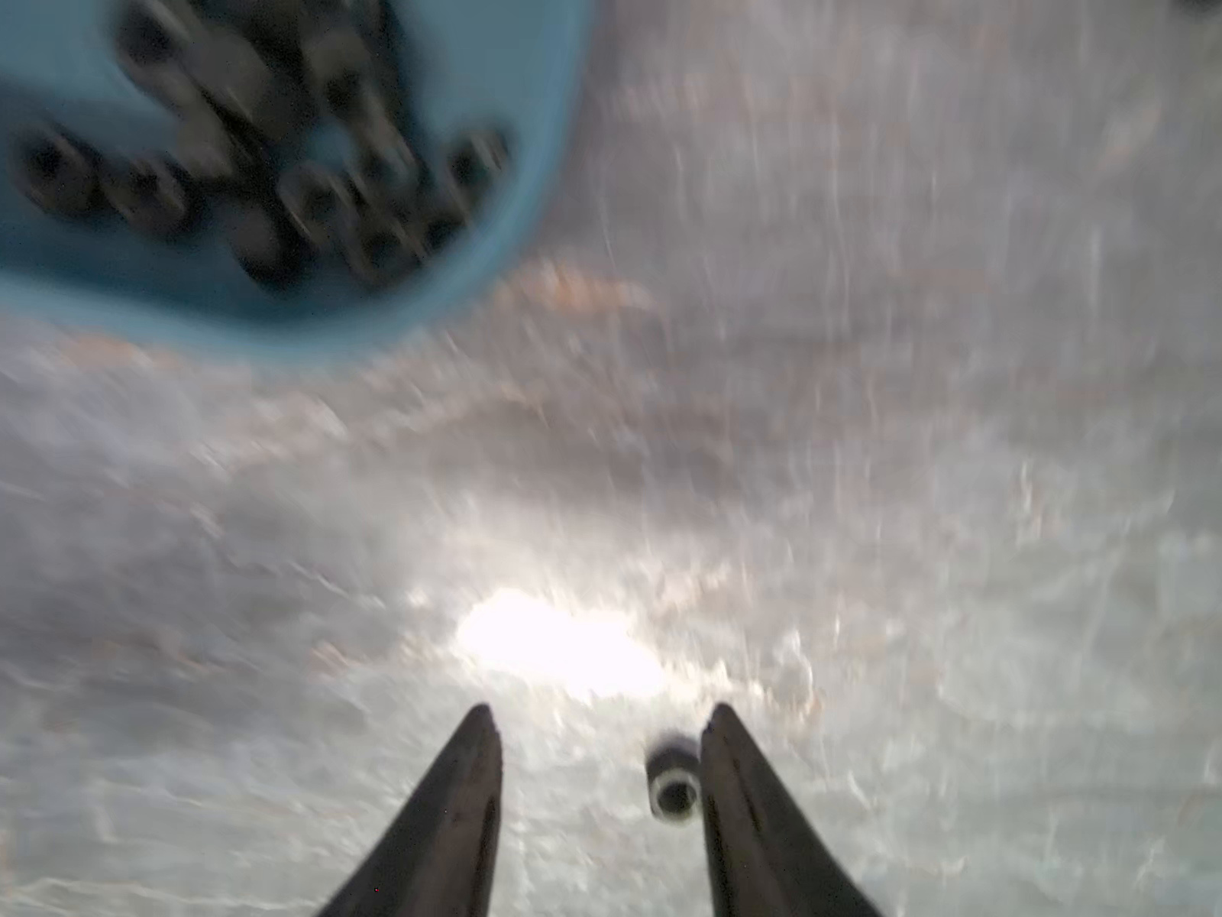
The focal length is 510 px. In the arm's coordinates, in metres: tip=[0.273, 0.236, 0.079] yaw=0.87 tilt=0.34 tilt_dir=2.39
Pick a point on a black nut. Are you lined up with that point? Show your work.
Black nut: at (55, 163)
Spot straight below the gripper: (591, 594)
Offset right in the image: about -0.146 m
Offset up in the image: about 0.114 m
Image right, in the arm's axes = (cos(yaw), sin(yaw)) = (cos(0.87), sin(0.87)) = (0.645, 0.764)
Image up, in the arm's axes = (-sin(yaw), cos(yaw)) = (-0.764, 0.645)
Move = offset right * image right + offset up * image up = -0.146 * (0.645, 0.764) + 0.114 * (-0.764, 0.645) = (-0.181, -0.038) m
Target = tip + move = (0.273, 0.236) + (-0.181, -0.038) = (0.092, 0.198) m
Length of the move = sqrt((-0.181)^2 + (-0.038)^2) = 0.185 m
Lined up (within 0.02 m)? 0.185 >= 0.02, so no
